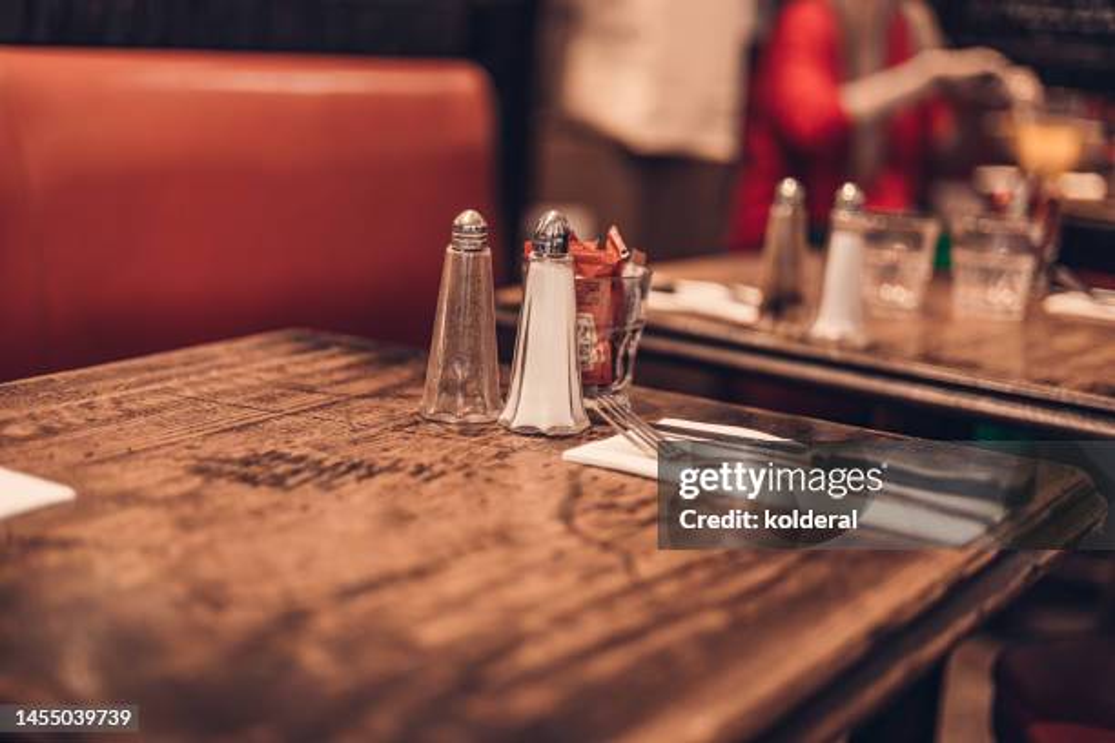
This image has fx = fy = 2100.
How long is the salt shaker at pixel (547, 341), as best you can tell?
~10.5 centimeters
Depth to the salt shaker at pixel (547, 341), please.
~99.2 centimeters
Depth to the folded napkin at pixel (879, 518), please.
~89.2 centimeters
